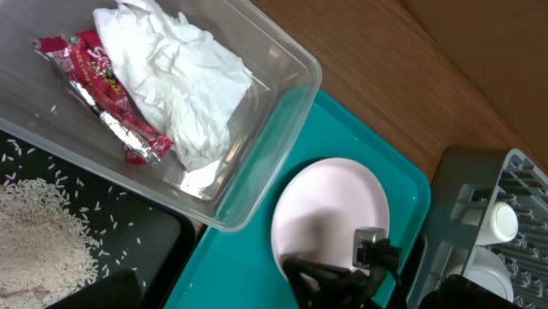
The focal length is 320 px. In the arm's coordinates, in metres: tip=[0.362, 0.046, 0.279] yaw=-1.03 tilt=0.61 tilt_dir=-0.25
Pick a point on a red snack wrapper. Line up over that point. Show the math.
Red snack wrapper: at (75, 52)
Going straight down, the gripper lands at: (184, 202)
Gap right in the picture ≈ -0.087 m
Gap up in the picture ≈ 0.131 m
Picture right, in the arm's axes = (cos(yaw), sin(yaw)) = (cos(-1.03), sin(-1.03)) = (0.515, -0.857)
Picture up, in the arm's axes = (-sin(yaw), cos(yaw)) = (0.857, 0.515)
Move = gap right × picture right + gap up × picture up = -0.087 × (0.515, -0.857) + 0.131 × (0.857, 0.515) = (0.067, 0.142) m
New position = tip + move = (0.362, 0.046) + (0.067, 0.142) = (0.429, 0.188) m
Distance to move = √(0.067² + 0.142²) = 0.157 m
Lined up before moving (within 0.02 m)? 0.157 ≥ 0.02, so no
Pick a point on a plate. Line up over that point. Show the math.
Plate: at (331, 202)
Going straight down, the gripper lands at: (184, 202)
Gap right in the picture ≈ 0.205 m
Gap up in the picture ≈ -0.017 m
Picture right, in the arm's axes = (cos(yaw), sin(yaw)) = (cos(-1.03), sin(-1.03)) = (0.515, -0.857)
Picture up, in the arm's axes = (-sin(yaw), cos(yaw)) = (0.857, 0.515)
Move = gap right × picture right + gap up × picture up = 0.205 × (0.515, -0.857) + (-0.017) × (0.857, 0.515) = (0.091, -0.184) m
New position = tip + move = (0.362, 0.046) + (0.091, -0.184) = (0.453, -0.138) m
Distance to move = √(0.091² + (-0.184)²) = 0.205 m
Lined up before moving (within 0.02 m)? 0.205 ≥ 0.02, so no
